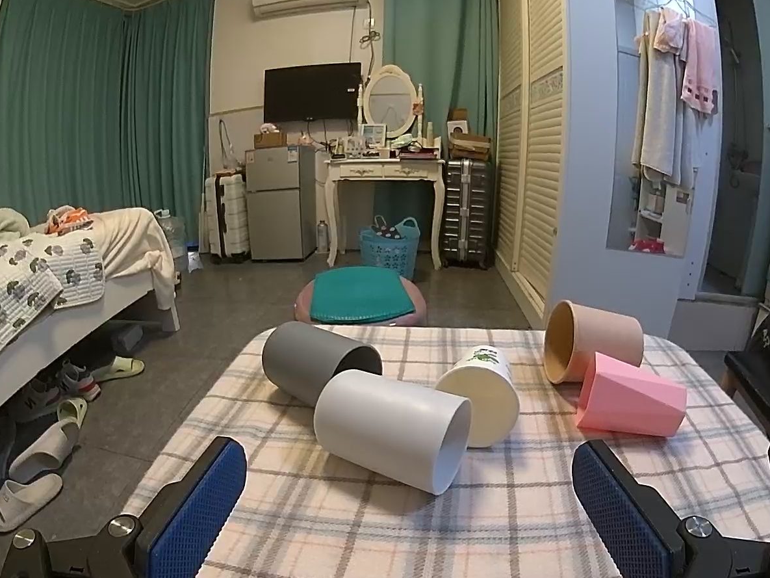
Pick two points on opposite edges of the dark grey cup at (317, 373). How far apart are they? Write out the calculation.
Actual size ≈ 6.8 cm
Edge pixels: (307, 405), (332, 332)
Size in pixels = √((332 - 307)² + (405 - 332)²) = 77 px
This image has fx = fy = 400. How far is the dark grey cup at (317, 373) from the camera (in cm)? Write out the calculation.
Depth = focal length × actual size / size in pixels = 400 × 6.8 / 77 = 35.3 cm
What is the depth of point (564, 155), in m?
1.261
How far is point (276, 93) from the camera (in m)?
2.504
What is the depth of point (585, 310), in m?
0.376
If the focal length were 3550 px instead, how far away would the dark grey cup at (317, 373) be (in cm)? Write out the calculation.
Depth = focal length × actual size / size in pixels = 3550 × 6.8 / 77 = 313.5 cm
